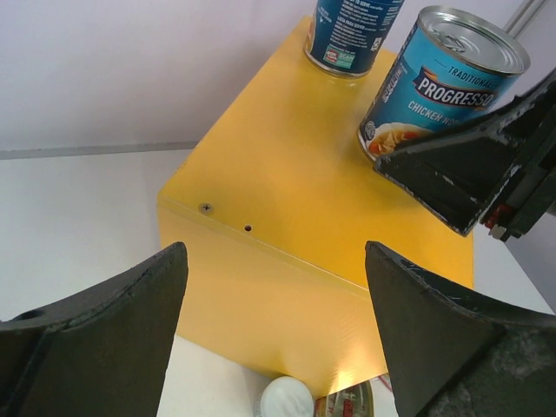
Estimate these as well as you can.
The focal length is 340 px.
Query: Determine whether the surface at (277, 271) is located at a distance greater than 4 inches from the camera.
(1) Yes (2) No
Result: 1
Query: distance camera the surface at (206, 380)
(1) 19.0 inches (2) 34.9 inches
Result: 1
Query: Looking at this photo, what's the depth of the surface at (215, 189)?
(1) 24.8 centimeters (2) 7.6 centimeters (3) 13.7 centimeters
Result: 1
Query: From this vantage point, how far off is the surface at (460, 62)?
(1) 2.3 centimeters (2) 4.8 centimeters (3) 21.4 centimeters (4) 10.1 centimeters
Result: 3
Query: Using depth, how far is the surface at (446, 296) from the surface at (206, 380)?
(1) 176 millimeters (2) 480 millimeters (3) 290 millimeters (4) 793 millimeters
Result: 2
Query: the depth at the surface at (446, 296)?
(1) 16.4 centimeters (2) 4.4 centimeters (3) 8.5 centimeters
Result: 3
